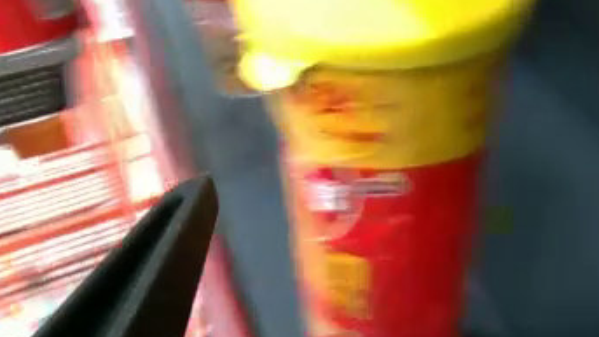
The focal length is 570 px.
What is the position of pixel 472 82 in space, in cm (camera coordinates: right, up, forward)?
(4.2, 2.1, 13.7)

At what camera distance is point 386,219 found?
0.535 feet

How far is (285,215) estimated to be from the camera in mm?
388

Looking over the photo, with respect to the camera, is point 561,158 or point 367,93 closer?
point 367,93

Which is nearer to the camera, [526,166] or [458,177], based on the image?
[458,177]

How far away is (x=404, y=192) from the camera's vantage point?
0.514 feet

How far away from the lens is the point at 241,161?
1.408 feet

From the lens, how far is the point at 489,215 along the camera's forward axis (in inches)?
14.38

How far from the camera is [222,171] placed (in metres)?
0.421

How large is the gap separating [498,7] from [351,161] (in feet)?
0.174

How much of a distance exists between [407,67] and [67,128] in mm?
671

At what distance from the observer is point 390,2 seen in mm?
139

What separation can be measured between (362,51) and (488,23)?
1.17 inches

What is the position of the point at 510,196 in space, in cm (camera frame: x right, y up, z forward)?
(14.5, -1.9, 37.5)

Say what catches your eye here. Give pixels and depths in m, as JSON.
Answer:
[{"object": "standing chip can", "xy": [386, 161], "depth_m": 0.150}]

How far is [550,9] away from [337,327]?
368mm

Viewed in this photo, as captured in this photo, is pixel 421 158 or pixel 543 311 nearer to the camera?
pixel 421 158

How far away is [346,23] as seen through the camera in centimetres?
13.6
